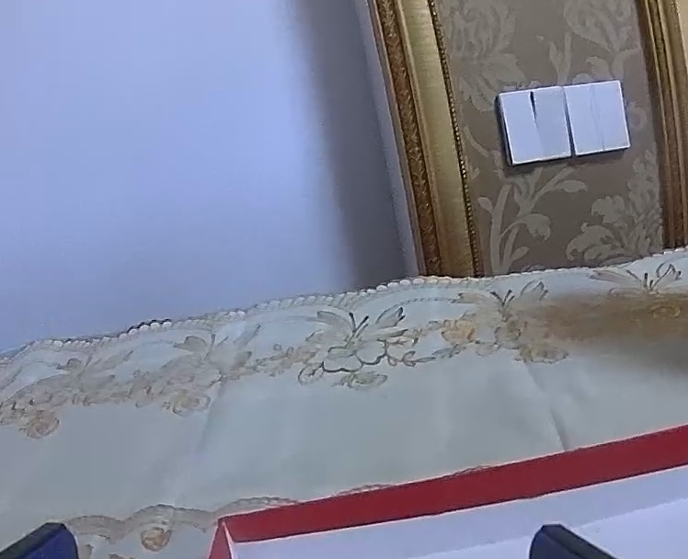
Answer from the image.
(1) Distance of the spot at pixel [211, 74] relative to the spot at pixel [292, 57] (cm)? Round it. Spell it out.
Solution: Ten centimetres
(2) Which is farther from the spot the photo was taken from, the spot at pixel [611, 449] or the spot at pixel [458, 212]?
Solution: The spot at pixel [458, 212]
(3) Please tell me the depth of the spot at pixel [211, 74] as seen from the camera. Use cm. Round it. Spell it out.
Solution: Eighty-four centimetres
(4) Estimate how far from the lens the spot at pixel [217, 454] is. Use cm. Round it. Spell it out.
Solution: Thirty-eight centimetres
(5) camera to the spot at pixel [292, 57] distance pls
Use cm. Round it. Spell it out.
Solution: Eighty-five centimetres
